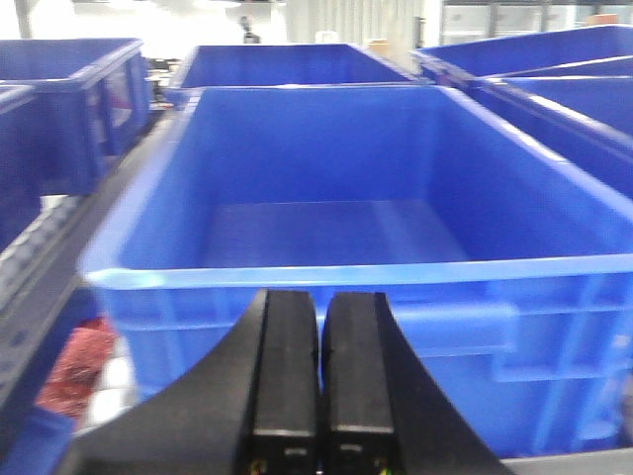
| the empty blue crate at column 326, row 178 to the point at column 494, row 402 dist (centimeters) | 41.7 |
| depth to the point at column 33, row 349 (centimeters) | 41.0 |
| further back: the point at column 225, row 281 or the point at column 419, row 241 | point at column 419, row 241 |
